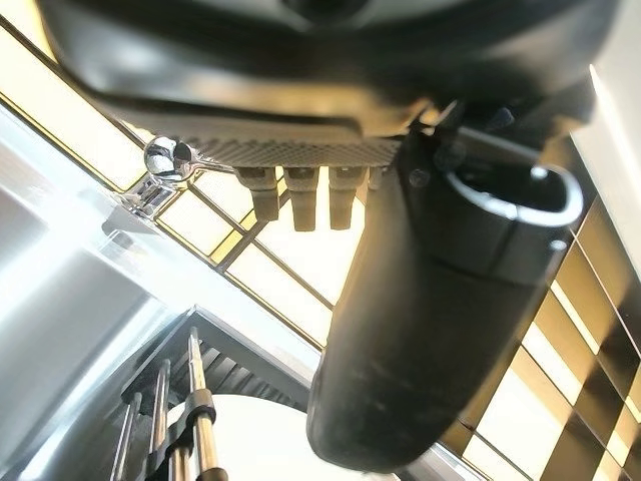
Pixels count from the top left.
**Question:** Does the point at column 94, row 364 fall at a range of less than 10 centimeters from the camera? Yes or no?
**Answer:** No

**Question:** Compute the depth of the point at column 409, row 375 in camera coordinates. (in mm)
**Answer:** About 62 millimeters.

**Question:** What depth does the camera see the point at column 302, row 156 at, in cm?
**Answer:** I'd say 7.7 centimeters.

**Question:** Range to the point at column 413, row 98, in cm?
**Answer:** 5.4 centimeters.

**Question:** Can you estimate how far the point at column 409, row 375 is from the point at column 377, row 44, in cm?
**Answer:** My estimate is 6.0 centimeters.

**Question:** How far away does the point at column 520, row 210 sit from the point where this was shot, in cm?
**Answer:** I'd estimate 5.3 centimeters.

